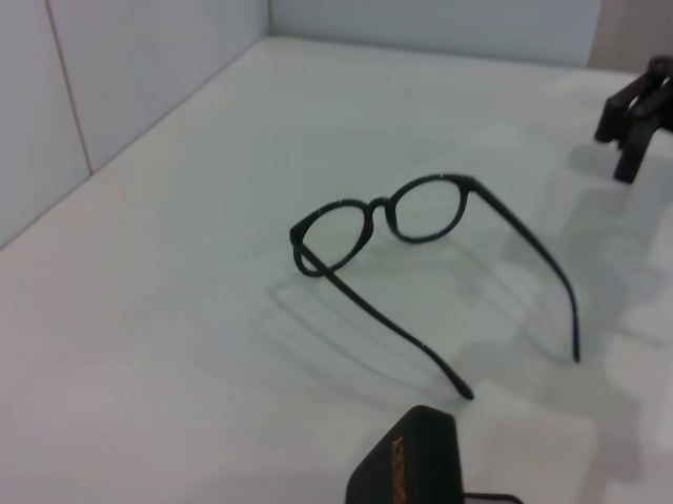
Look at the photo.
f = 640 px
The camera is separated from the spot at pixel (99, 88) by 0.51m.
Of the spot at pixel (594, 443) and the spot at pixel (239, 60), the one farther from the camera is the spot at pixel (239, 60).
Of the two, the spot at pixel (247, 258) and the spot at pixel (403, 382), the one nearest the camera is the spot at pixel (403, 382).
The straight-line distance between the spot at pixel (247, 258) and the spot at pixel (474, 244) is 0.17m.
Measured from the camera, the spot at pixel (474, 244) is 0.47m away.
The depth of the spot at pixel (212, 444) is 0.33m.
